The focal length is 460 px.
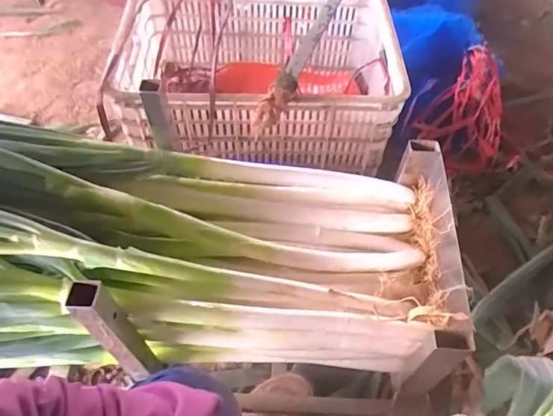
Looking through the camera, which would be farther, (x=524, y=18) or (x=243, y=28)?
(x=524, y=18)

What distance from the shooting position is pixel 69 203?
1.733ft

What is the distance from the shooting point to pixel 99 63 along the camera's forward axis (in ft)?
3.65

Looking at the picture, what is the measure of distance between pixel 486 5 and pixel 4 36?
135.9cm

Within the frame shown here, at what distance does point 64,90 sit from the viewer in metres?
1.05

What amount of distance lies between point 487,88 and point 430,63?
0.15m

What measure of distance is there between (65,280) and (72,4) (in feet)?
3.23

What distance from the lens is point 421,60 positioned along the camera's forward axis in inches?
42.76

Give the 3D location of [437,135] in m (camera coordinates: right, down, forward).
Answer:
(0.382, -0.171, 1.064)

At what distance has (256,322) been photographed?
48.9 centimetres

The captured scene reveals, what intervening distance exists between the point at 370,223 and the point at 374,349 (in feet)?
0.53

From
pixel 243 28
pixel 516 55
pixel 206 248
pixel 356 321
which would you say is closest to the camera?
pixel 356 321

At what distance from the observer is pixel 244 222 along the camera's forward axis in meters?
0.60

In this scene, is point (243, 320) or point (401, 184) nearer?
point (243, 320)

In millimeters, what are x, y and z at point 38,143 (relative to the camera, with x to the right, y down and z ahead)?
(-279, -76, 548)

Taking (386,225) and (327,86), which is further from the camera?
(327,86)

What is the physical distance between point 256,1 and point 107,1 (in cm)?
52.0

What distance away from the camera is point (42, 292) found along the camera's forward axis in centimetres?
44.2

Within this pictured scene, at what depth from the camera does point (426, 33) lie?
1145mm

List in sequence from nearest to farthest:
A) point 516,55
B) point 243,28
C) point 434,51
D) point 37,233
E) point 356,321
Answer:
point 37,233, point 356,321, point 243,28, point 434,51, point 516,55

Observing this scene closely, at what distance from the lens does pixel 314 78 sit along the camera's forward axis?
1035 millimetres

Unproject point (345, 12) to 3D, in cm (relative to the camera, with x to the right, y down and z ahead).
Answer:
(15.0, -42.1, 98.1)

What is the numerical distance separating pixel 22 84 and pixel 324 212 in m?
0.81
